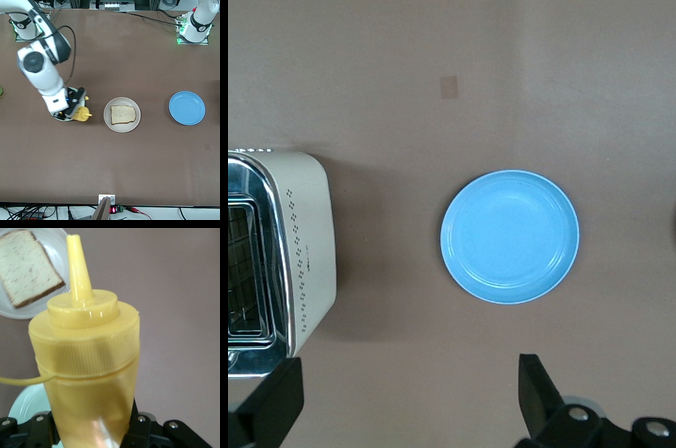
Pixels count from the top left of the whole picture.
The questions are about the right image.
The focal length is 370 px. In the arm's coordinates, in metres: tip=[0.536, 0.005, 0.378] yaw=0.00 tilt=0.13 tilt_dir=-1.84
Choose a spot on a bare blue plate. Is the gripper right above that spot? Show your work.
Bare blue plate: pixel (509, 236)
Where the gripper would land: (438, 212)
Error right in the picture: about 0.105 m
Error up in the picture: about -0.035 m
Picture right, in the arm's axes = (cos(yaw), sin(yaw)) = (cos(0.00), sin(0.00)) = (1.000, 0.000)
Picture up, in the arm's axes = (-sin(yaw), cos(yaw)) = (0.000, 1.000)
Move = error right * picture right + error up * picture up = 0.105 * (1.000, 0.000) + (-0.035) * (0.000, 1.000) = (0.105, -0.035) m
New position = tip + move = (0.536, 0.005) + (0.105, -0.035) = (0.641, -0.030) m
Length of the move = sqrt(0.105^2 + (-0.035)^2) = 0.111 m
Lined up (within 0.02 m)? 0.111 >= 0.02, so no
